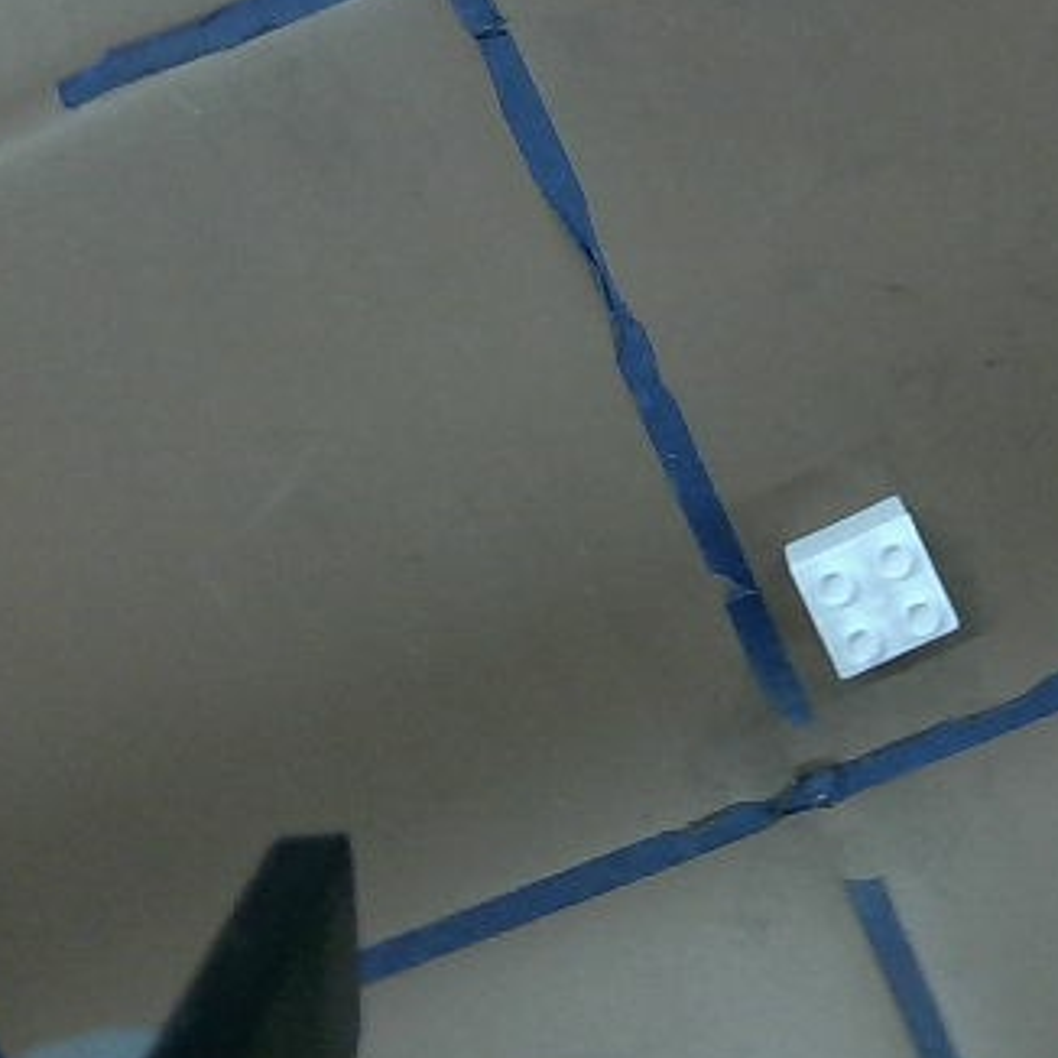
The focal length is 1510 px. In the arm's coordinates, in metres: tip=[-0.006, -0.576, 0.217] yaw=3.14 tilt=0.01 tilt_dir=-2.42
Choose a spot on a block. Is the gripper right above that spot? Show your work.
Block: at (864, 572)
Spot straight below the gripper: (737, 460)
Offset right in the image ≈ 0.029 m
Offset up in the image ≈ -0.024 m
Image right, in the arm's axes = (cos(yaw), sin(yaw)) = (cos(3.14), sin(3.14)) = (-1.000, 0.002)
Image up, in the arm's axes = (-sin(yaw), cos(yaw)) = (-0.002, -1.000)
Move = offset right × image right + offset up × image up = 0.029 × (-1.000, 0.002) + (-0.024) × (-0.002, -1.000) = (-0.029, 0.024) m
Target = tip + move = (-0.006, -0.576) + (-0.029, 0.024) = (-0.035, -0.552) m
Length of the move = √((-0.029)² + 0.024²) = 0.038 m
Lined up (within 0.02 m)? 0.038 ≥ 0.02, so no
